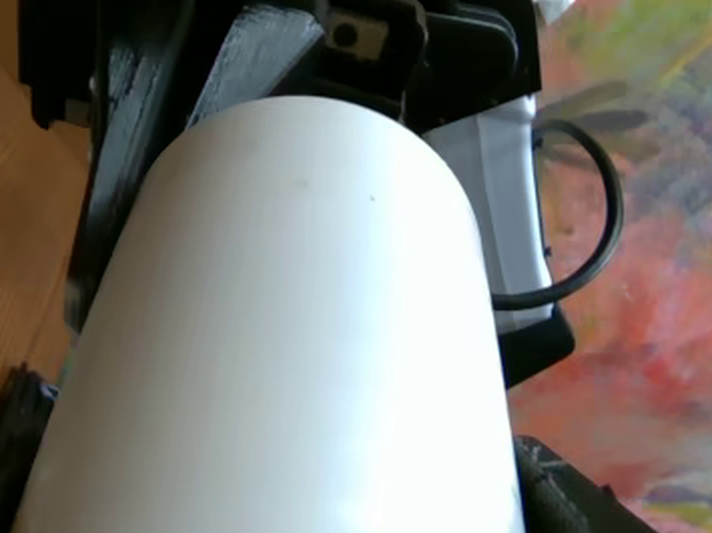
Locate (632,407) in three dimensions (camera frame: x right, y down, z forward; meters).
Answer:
(0.540, 0.278, 1.378)

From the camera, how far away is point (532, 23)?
0.256 meters

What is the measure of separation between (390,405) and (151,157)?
0.078 meters

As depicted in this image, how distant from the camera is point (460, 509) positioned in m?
0.069

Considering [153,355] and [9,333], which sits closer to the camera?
[153,355]

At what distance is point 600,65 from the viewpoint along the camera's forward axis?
979 mm

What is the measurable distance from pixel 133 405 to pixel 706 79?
3.658ft

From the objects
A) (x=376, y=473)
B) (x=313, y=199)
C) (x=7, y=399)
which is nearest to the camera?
(x=376, y=473)

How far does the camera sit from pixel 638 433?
141.8 centimetres

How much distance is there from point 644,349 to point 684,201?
314 mm

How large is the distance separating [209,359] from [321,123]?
0.046 m

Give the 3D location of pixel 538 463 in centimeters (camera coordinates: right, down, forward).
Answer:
(2.3, 2.5, 8.7)

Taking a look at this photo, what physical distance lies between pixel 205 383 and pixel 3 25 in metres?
0.905

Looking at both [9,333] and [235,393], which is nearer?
[235,393]

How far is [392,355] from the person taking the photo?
0.246 ft

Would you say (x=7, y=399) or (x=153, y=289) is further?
(x=7, y=399)

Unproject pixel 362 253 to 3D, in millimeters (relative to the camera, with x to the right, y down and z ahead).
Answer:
(0, -2, 84)

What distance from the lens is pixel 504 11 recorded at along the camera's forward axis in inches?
9.76

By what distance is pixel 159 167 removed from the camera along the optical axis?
0.105 metres

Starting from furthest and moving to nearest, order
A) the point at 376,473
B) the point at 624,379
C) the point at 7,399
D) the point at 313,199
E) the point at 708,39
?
the point at 624,379, the point at 708,39, the point at 7,399, the point at 313,199, the point at 376,473

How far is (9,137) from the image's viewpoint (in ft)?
2.517

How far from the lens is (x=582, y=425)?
1398mm

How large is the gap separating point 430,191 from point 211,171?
3.4 cm
